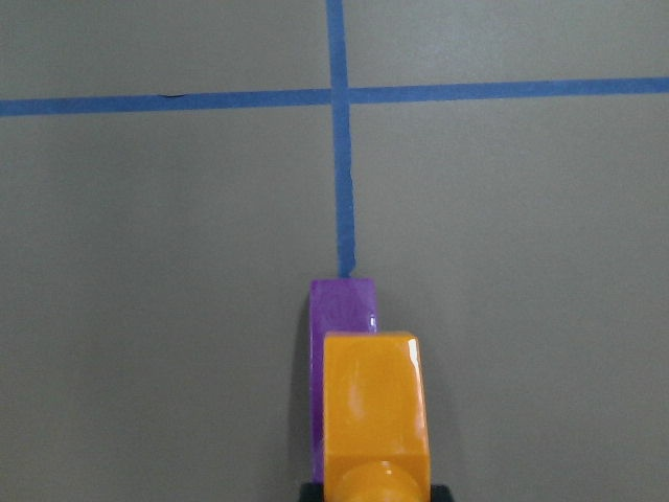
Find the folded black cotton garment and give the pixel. No folded black cotton garment in view.
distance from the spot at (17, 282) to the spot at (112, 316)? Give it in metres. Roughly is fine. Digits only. 0.06
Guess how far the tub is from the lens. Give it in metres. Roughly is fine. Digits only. Not visible.
